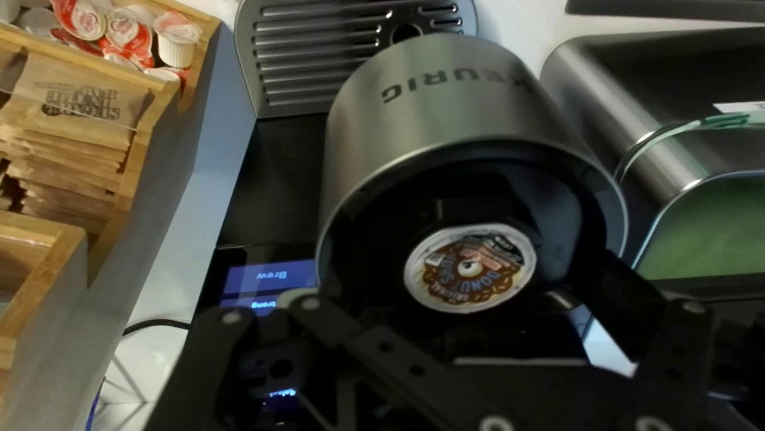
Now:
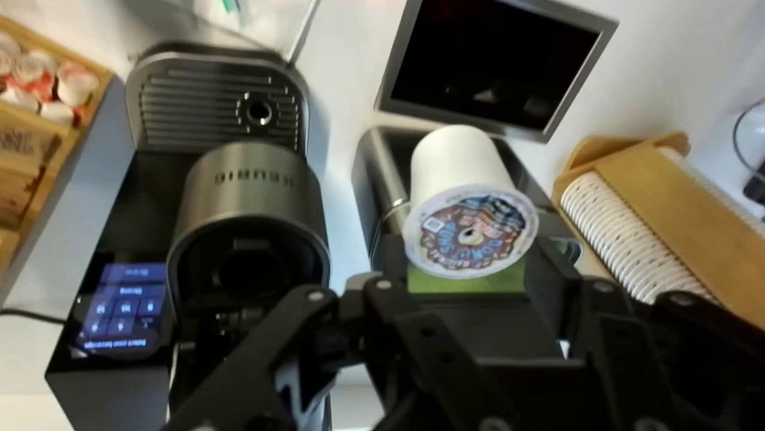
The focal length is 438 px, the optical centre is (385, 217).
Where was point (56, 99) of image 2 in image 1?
[158, 64]
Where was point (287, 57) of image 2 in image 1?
out of view
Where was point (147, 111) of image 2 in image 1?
[264, 61]
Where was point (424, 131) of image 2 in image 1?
[644, 35]
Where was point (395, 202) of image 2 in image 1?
[642, 136]
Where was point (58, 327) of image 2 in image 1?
hidden
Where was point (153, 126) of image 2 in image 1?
[274, 81]
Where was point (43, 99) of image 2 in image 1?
[145, 66]
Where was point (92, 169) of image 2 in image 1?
[213, 155]
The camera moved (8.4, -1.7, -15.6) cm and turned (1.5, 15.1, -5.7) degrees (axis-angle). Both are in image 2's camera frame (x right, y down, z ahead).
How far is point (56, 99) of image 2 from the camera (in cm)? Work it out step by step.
Same point in image 1: (158, 64)
Lens distortion: small
Without the rotation = (158, 64) rotated by (-1.5, -15.1, 5.7) degrees = (8, 16)
Shift in y = 16 − 99 = -83 px
Pixels from centre = 16 − 217 = -201 px
Depth = (focal length × move down − pixels from centre × move ahead) / shift = (438 × (-1.7) − (-201) × (-15.6)) / (-83) = (-744.6 − 3135.6) / (-83) = -3880.2 / (-83) = 46.7 cm
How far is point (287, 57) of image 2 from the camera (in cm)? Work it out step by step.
Same point in image 1: out of view, so can't triangulate
Estimated depth ≈ 51.4 cm
